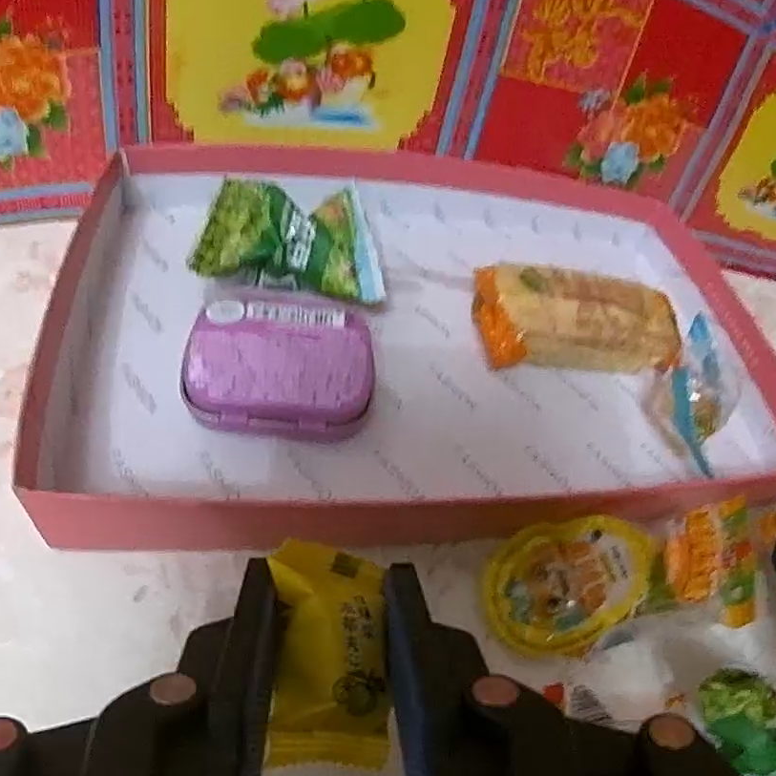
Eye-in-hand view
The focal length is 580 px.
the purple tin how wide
~5.8 cm

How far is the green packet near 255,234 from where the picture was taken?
~20.1 cm

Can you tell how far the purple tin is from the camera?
~17.5 cm

